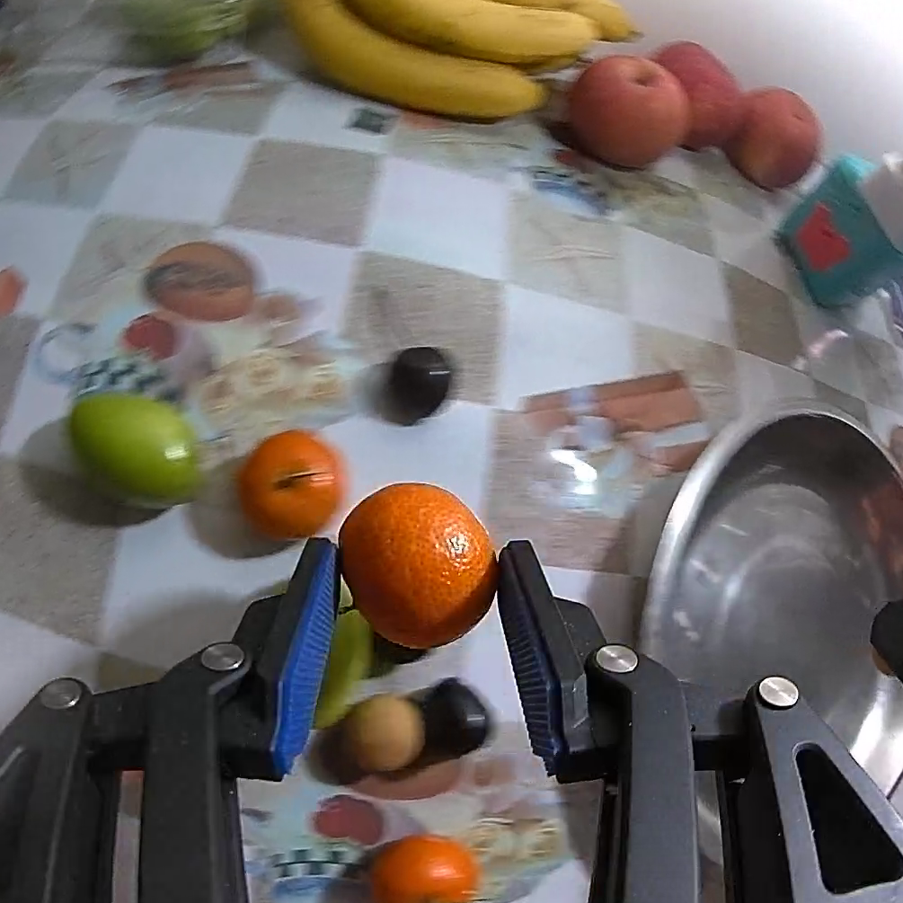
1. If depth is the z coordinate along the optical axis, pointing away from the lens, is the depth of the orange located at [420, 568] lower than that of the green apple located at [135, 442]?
yes
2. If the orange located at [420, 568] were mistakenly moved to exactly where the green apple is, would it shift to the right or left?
left
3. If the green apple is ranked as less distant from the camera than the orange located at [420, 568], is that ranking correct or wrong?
wrong
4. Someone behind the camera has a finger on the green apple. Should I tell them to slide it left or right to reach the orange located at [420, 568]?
right
